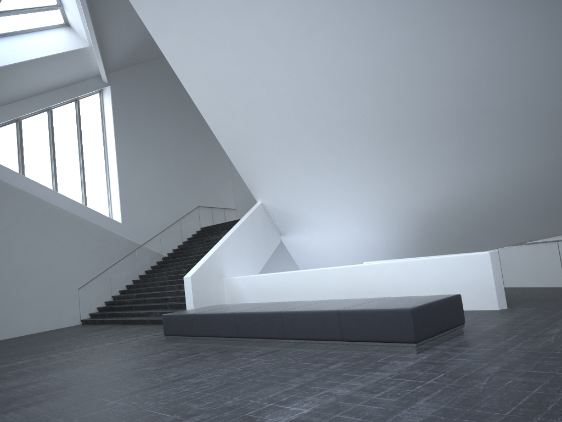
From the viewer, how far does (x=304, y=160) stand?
1451 centimetres

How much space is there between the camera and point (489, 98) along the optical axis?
9.33 m

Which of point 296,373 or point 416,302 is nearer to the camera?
point 296,373

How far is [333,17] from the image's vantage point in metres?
9.65

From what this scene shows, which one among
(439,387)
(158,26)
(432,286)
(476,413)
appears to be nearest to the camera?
(476,413)

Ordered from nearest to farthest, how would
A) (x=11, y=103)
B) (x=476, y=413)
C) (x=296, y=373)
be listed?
(x=476, y=413) → (x=296, y=373) → (x=11, y=103)

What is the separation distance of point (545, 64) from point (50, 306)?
52.3 feet

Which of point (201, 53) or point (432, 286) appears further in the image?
point (201, 53)

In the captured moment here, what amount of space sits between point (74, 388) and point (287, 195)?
444 inches

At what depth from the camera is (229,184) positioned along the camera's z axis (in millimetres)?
27384

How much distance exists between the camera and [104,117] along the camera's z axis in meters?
20.6

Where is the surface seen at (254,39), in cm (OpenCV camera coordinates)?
(-61, -398, 1132)

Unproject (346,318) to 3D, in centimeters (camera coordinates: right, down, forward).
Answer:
(91, 150, 682)

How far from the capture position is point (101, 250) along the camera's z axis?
1883 cm

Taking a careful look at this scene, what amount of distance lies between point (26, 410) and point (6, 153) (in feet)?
44.4

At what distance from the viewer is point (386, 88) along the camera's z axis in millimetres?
10469

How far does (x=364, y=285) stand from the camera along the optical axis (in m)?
11.1

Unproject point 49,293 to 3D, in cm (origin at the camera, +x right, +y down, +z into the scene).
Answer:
(-790, 280, 1658)

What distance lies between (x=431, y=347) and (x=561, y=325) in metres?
2.03

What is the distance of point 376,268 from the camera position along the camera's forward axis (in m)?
10.9

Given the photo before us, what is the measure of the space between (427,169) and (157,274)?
11.8m

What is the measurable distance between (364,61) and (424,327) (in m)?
6.03

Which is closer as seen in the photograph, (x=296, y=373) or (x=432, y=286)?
(x=296, y=373)
